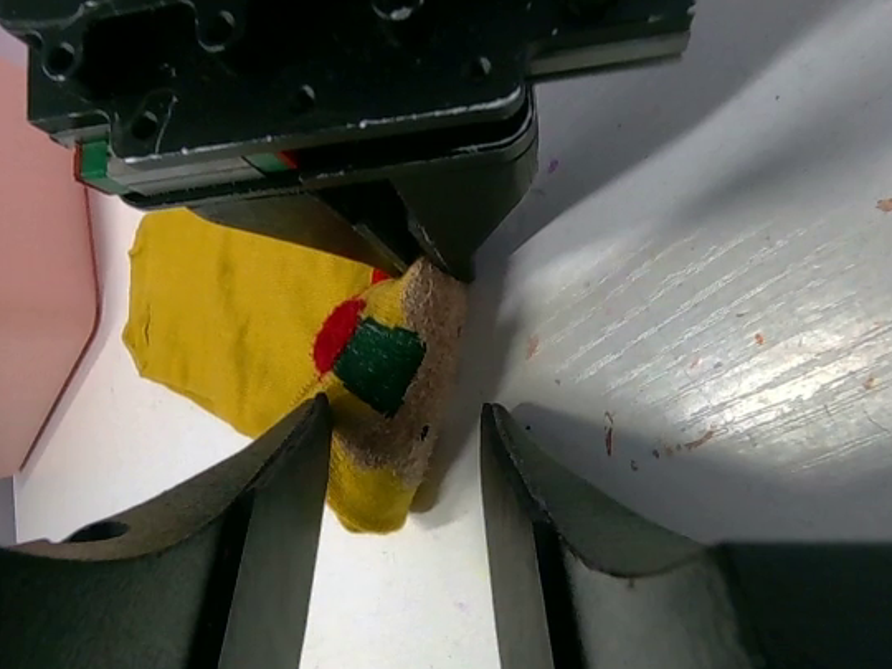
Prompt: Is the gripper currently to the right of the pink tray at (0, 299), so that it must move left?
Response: Yes

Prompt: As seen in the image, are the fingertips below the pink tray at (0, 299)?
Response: Yes

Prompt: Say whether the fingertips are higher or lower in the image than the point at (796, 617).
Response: Higher

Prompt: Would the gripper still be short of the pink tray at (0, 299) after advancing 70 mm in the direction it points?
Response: Yes

